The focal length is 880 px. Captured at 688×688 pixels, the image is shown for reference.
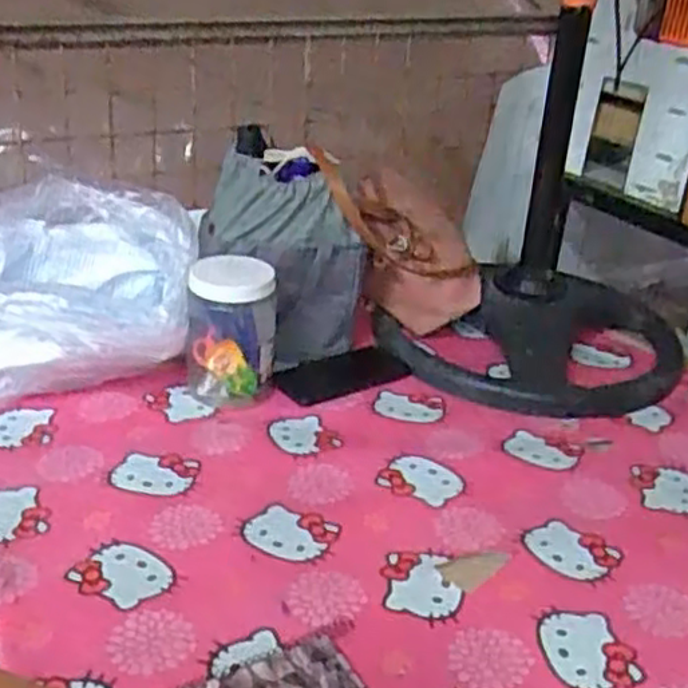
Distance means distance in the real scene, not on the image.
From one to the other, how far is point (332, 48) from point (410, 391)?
0.481 metres

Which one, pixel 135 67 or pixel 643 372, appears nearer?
pixel 135 67

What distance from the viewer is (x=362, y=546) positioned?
31.88 inches

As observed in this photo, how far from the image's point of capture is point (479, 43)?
1.274 meters

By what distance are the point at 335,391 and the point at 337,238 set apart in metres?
0.185

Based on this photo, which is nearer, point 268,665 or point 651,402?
point 268,665

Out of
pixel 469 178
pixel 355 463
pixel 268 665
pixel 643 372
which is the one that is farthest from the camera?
pixel 469 178

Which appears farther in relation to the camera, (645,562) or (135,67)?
(135,67)

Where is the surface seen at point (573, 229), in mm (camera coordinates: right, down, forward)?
(387, -194, 1493)

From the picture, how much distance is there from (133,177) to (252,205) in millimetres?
161

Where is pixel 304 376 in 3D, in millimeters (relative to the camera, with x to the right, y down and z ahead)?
(-49, 40, 1074)

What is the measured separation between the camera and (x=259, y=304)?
959mm

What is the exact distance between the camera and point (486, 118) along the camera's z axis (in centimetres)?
131.5

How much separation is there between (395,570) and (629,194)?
28.91 inches

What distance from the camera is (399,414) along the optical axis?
101.8 cm

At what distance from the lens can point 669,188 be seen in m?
1.239

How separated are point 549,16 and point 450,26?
178mm

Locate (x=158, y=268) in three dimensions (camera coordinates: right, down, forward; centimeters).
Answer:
(-22.5, -9.2, 105.2)

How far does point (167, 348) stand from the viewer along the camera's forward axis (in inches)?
37.19

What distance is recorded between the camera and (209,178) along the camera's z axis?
3.579ft

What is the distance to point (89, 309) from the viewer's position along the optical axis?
89.8 cm

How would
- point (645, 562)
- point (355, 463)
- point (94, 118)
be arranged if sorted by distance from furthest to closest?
point (94, 118) > point (355, 463) > point (645, 562)

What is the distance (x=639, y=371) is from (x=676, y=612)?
44.0 cm
